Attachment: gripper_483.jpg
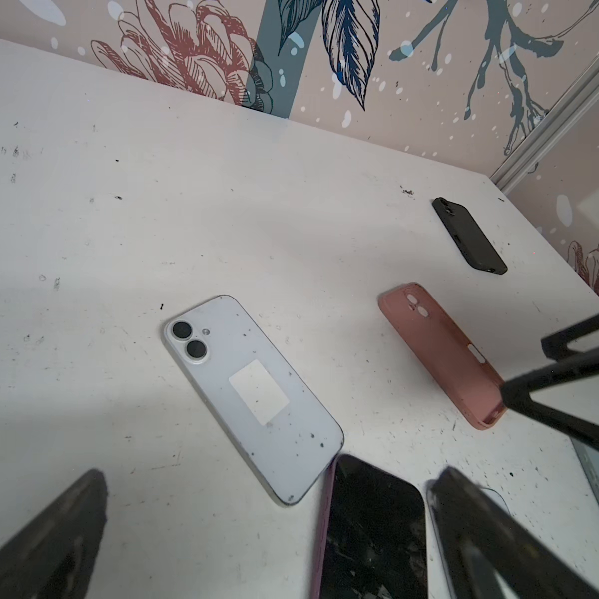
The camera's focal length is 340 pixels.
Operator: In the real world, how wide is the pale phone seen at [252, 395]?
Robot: 7.0 centimetres.
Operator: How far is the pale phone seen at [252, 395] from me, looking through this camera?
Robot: 24.2 centimetres.
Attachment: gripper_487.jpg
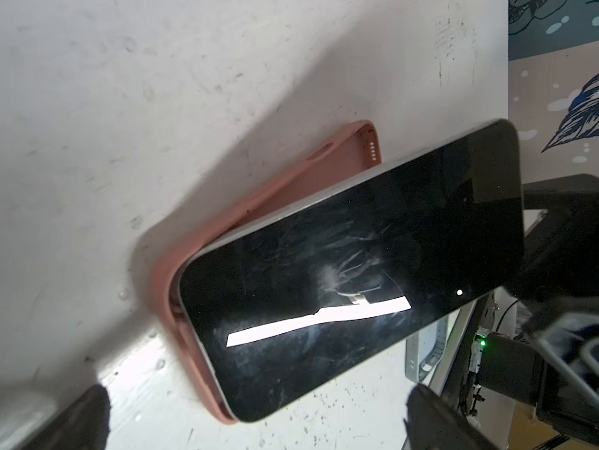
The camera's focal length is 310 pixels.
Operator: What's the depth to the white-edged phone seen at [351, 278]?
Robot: 11.8 centimetres.
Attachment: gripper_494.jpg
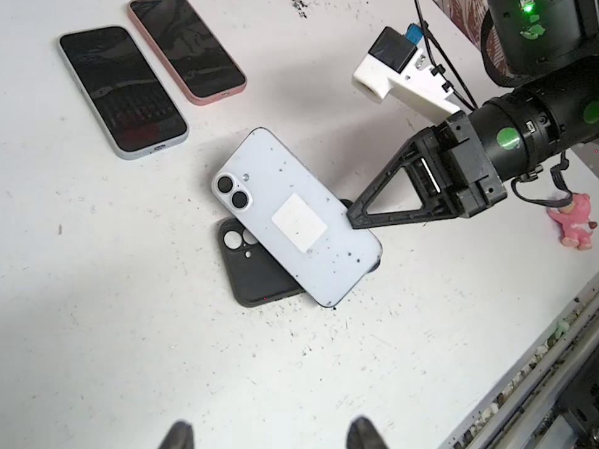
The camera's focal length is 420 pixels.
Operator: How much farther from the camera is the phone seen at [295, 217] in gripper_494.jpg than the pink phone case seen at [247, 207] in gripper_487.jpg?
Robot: 23.8 centimetres.
